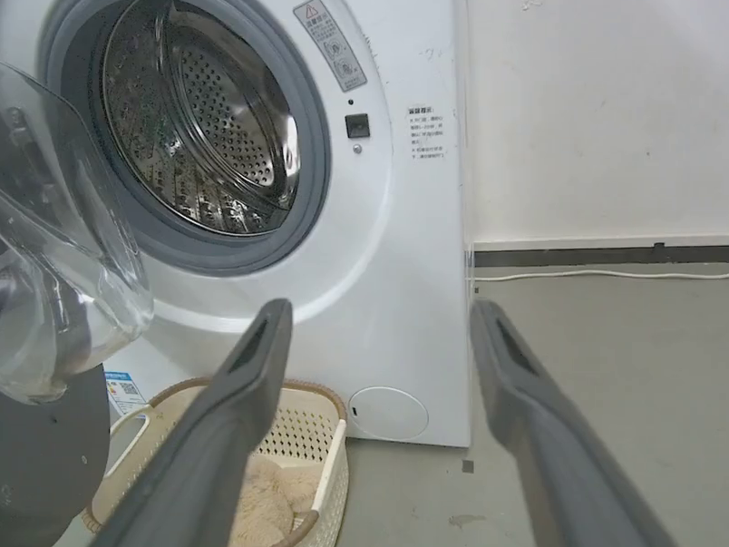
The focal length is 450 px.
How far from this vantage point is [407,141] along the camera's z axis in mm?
412

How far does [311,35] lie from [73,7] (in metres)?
0.248

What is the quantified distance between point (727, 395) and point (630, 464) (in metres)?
0.231

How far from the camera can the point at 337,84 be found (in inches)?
16.54

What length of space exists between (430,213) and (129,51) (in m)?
0.444

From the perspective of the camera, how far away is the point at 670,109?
822 millimetres

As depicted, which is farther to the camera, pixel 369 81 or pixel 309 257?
pixel 309 257

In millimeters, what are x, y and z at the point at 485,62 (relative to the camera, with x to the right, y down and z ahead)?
(227, -399, 848)

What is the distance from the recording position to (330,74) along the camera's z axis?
16.37 inches

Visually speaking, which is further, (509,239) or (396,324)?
(509,239)

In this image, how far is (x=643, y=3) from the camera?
0.747 metres

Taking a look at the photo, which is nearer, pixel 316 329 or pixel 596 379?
pixel 316 329

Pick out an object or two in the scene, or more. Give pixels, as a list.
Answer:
- bulging glass bowl [0,219]

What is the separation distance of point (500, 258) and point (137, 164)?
784 millimetres

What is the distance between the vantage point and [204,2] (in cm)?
39.6

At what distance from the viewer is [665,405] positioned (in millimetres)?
675

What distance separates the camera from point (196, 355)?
0.644 m

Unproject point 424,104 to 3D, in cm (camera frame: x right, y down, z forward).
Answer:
(5.2, -14.7, 39.3)
